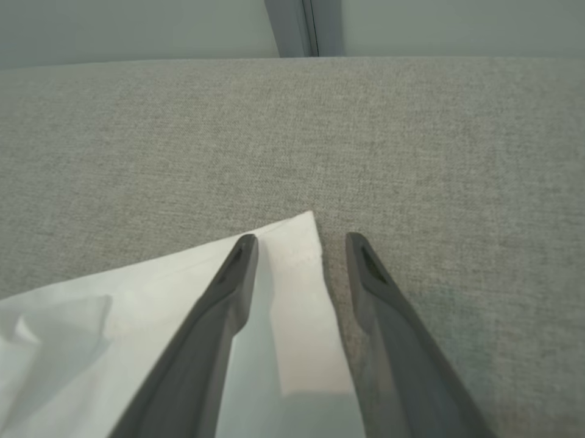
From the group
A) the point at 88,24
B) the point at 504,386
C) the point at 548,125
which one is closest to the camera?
the point at 504,386

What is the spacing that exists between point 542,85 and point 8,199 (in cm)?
24.3

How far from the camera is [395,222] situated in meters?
0.106

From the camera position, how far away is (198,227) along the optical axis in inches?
4.54

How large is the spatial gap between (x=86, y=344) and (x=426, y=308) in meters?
0.116

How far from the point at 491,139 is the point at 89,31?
591 mm

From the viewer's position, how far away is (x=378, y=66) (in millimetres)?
139

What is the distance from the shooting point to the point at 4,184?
0.139m

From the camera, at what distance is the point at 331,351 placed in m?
0.093

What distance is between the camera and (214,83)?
147mm

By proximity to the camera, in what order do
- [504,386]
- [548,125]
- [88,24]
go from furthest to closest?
1. [88,24]
2. [548,125]
3. [504,386]

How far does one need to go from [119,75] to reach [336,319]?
0.558 ft

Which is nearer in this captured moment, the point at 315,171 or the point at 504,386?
the point at 504,386

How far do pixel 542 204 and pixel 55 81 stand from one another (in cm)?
24.7

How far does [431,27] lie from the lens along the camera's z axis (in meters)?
0.394

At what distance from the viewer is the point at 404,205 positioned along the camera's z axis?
10.8 centimetres

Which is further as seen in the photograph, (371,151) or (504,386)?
(371,151)

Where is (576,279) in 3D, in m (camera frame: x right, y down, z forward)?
(0.089, 0.019, 0.091)

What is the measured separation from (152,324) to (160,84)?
11.9 cm

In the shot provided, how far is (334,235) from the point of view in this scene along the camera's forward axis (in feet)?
0.351

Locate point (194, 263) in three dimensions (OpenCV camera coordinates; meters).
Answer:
(-0.036, 0.016, 0.110)

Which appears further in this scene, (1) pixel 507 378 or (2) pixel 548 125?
(2) pixel 548 125

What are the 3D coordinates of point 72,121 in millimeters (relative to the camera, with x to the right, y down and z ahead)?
(-114, -50, 150)
